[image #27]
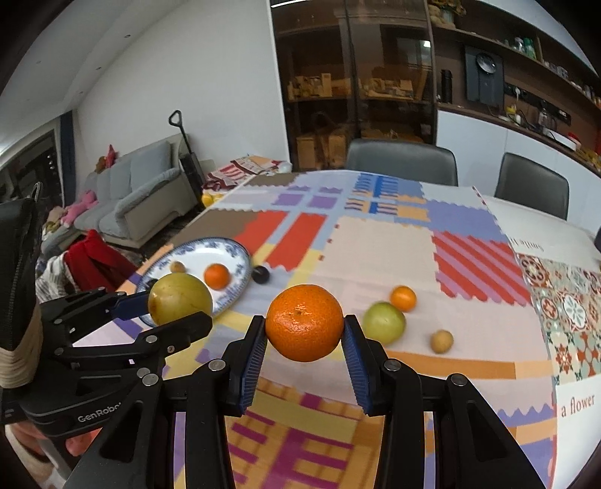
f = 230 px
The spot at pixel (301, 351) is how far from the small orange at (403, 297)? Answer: 20.0 centimetres
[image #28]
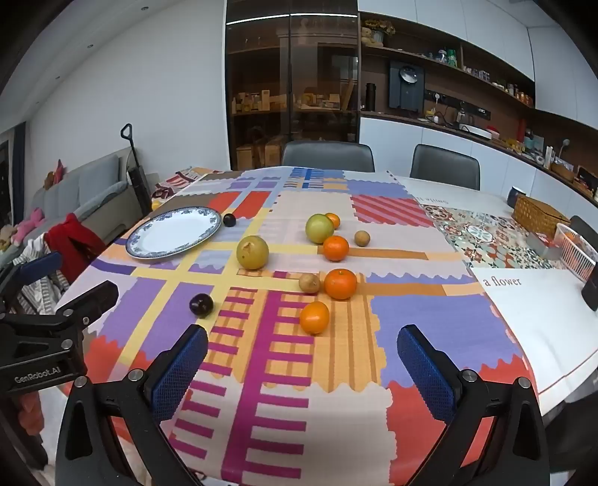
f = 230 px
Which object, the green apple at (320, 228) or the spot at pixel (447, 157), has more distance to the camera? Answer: the spot at pixel (447, 157)
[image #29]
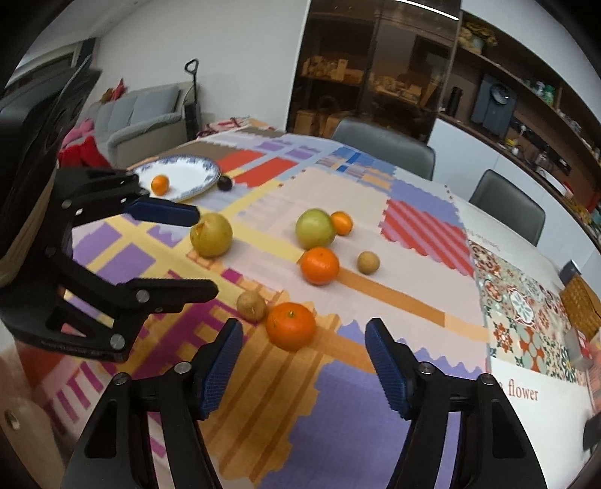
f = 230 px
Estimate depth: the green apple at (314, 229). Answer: 26.0 centimetres
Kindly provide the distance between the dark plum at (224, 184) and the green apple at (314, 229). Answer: 19.1 centimetres
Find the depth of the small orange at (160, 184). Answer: 30.6 centimetres
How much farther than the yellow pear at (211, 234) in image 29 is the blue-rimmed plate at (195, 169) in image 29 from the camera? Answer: 17.7 centimetres
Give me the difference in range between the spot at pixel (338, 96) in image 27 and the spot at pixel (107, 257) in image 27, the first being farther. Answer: 58.2 centimetres
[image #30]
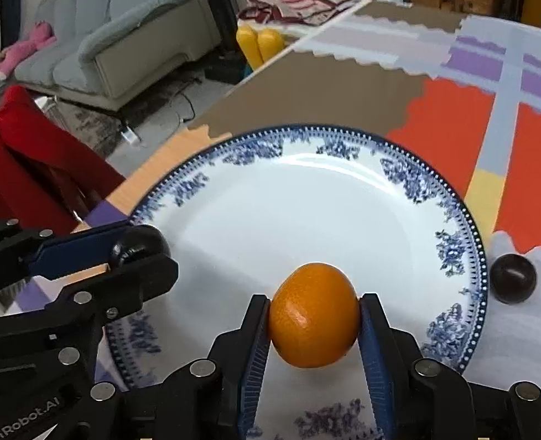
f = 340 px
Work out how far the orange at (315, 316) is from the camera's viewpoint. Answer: 10.1 centimetres
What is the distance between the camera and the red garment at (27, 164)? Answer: 36.2 centimetres
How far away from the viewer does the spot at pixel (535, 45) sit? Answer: 32.7 centimetres
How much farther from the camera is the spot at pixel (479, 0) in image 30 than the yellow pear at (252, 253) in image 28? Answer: 52.4 centimetres
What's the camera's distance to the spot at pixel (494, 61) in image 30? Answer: 30.2 centimetres
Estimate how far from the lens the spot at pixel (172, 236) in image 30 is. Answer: 21.4 centimetres
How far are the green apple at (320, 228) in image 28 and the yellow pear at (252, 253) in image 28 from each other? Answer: 12.0 centimetres
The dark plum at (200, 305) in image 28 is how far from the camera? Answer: 25.0 centimetres
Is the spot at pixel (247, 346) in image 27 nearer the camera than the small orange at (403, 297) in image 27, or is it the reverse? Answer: the spot at pixel (247, 346) in image 27
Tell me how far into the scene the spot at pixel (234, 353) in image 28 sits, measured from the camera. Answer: 22.1 centimetres
